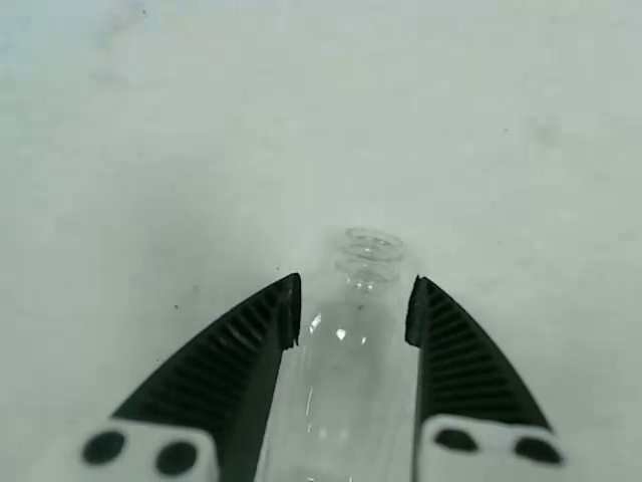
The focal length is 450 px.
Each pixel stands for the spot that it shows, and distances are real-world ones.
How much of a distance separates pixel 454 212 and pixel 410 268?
0.083ft

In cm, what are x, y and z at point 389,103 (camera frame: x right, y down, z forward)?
(2.5, -4.4, 15.2)

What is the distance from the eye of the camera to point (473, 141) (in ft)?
0.49

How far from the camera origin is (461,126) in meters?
0.15

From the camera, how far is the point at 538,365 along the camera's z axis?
16.8cm

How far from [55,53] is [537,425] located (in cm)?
19.1

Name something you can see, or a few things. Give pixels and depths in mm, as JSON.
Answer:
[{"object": "table", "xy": [151, 152], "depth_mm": 171}]

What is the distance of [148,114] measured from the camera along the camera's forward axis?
16.8 centimetres

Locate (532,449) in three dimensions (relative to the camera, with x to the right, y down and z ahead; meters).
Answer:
(0.035, 0.035, 0.074)

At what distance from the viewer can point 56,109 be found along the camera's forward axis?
174mm

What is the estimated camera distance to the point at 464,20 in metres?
0.14

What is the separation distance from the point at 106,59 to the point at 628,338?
210mm

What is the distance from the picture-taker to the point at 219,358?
3.98 inches

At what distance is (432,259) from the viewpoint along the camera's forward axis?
0.16m

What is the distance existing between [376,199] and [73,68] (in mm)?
121

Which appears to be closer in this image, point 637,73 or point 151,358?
point 637,73
